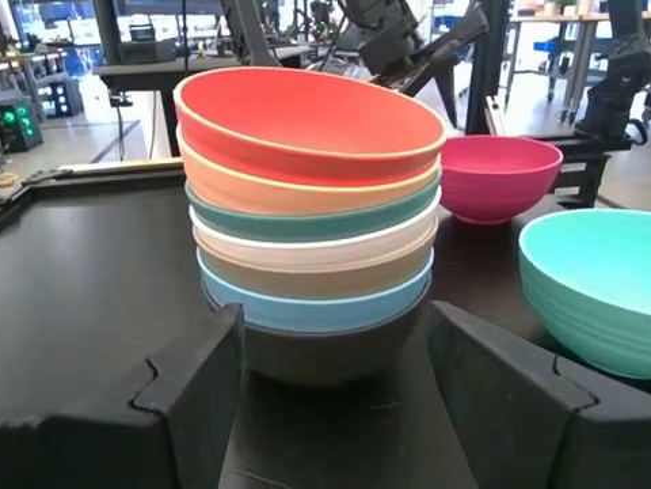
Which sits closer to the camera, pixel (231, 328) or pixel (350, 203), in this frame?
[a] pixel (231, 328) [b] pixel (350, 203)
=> [a] pixel (231, 328)
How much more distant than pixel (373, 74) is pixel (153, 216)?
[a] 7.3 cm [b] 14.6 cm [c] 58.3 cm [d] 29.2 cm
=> [a] 7.3 cm
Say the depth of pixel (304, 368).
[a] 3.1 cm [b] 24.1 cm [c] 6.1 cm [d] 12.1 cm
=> [b] 24.1 cm
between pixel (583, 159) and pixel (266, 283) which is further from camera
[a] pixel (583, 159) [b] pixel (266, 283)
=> [a] pixel (583, 159)
